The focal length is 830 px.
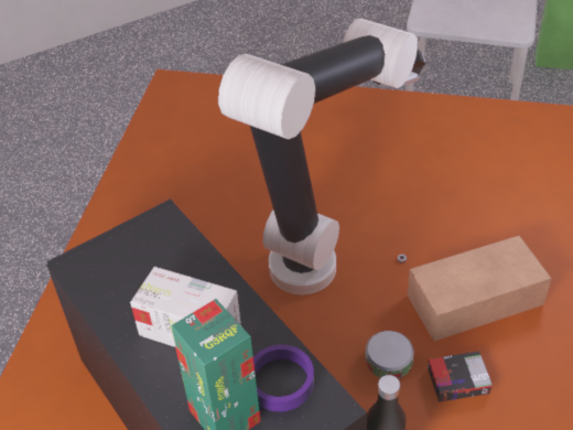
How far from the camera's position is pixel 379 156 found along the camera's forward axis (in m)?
1.875

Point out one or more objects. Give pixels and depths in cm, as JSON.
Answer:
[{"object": "box", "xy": [217, 372], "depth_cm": 98.7}, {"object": "can", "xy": [389, 354], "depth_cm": 146.3}]

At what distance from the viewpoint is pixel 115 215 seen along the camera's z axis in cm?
177.7

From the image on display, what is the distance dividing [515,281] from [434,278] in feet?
0.478

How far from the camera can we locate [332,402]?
1.140 meters

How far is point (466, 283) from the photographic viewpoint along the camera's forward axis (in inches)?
59.39

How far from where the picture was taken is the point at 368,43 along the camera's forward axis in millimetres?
1434

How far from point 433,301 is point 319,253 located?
0.226 metres

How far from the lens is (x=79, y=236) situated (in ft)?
5.706

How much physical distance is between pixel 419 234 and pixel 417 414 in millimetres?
415

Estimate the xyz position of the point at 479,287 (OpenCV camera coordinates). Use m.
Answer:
(0.351, 0.131, 1.502)

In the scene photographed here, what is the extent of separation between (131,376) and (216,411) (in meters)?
0.196

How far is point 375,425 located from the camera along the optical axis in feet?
4.073

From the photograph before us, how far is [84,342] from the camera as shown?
1.380 meters

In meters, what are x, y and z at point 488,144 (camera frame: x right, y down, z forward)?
(0.464, -0.160, 1.887)
